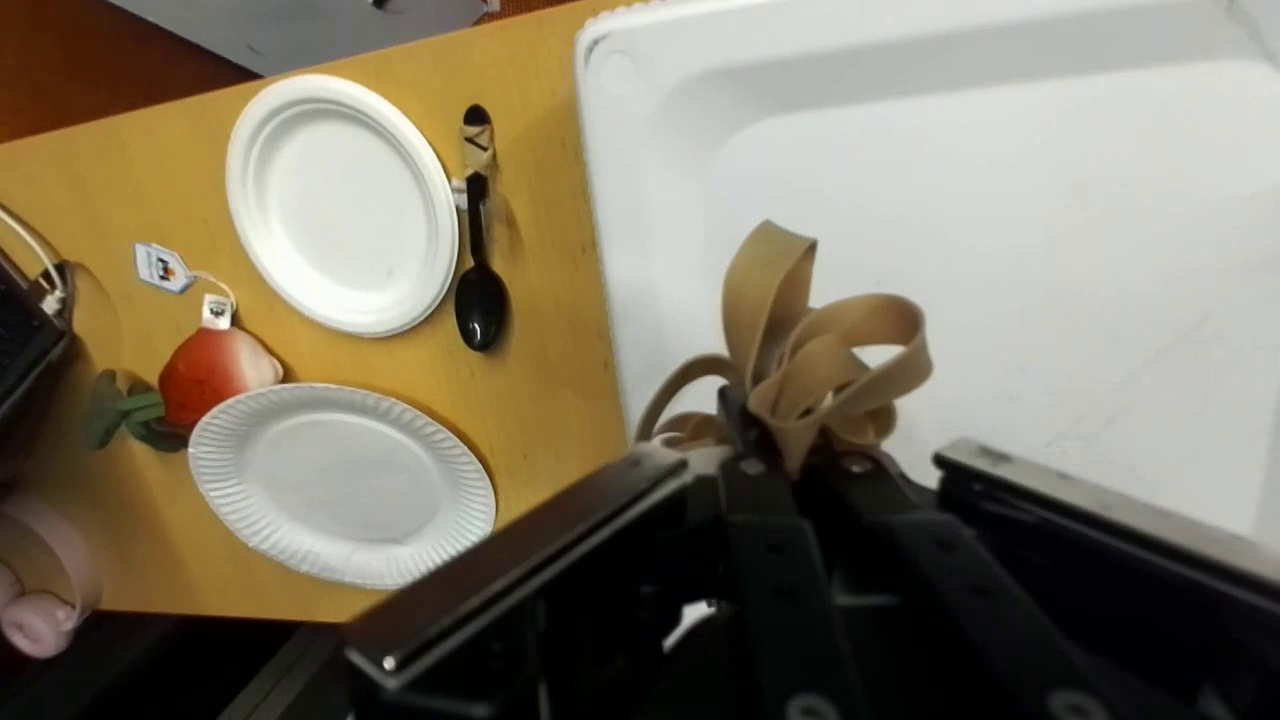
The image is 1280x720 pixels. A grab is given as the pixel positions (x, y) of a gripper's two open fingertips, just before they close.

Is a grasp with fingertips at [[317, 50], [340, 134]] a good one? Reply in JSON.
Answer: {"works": true}

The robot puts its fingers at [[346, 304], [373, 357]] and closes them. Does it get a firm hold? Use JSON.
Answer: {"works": false, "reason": "off_balance"}

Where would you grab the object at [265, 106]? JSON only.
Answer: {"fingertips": [[395, 283], [419, 339]]}

